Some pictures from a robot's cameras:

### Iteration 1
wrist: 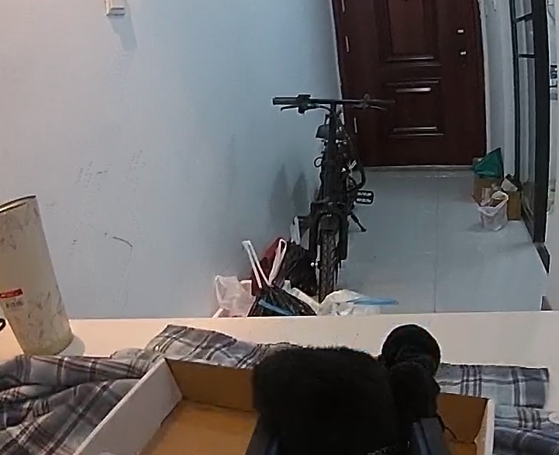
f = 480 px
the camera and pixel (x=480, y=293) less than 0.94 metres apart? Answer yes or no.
No


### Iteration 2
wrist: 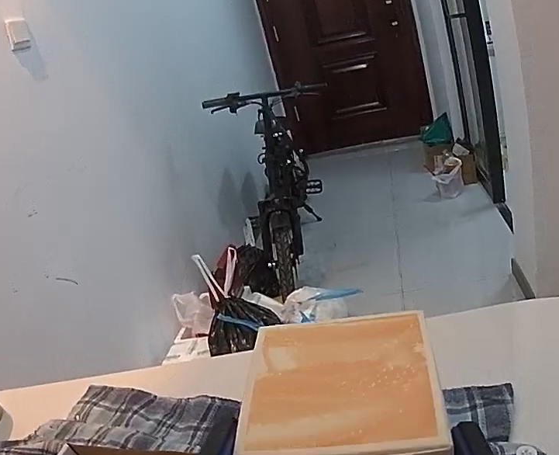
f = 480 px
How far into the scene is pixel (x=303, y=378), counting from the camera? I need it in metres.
0.12

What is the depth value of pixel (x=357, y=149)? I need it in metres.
3.95

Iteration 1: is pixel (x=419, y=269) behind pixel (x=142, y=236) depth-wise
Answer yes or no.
Yes

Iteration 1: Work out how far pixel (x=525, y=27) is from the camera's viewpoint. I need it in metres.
2.18


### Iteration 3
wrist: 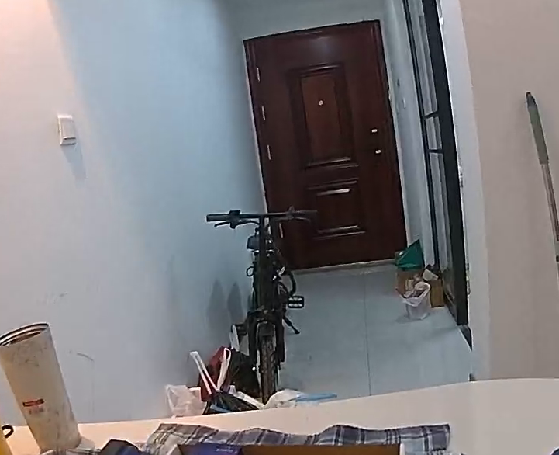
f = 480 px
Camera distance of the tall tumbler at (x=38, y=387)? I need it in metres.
0.53

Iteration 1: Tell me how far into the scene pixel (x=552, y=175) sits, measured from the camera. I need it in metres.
2.19

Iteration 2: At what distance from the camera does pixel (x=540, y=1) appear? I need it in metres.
1.04

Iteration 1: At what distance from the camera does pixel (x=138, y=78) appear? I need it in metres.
1.36

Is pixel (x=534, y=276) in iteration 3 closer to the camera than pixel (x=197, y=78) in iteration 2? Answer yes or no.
Yes

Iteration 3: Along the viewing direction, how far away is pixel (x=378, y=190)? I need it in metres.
4.17

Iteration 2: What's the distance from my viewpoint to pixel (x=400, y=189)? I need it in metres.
2.85

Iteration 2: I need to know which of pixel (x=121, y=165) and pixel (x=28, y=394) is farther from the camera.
pixel (x=121, y=165)

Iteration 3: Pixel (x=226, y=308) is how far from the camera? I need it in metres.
2.82

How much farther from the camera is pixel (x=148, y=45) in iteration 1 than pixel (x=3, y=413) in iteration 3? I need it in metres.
0.47

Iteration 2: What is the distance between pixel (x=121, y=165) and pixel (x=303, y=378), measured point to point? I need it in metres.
1.57

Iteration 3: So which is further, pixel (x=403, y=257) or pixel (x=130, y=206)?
pixel (x=403, y=257)

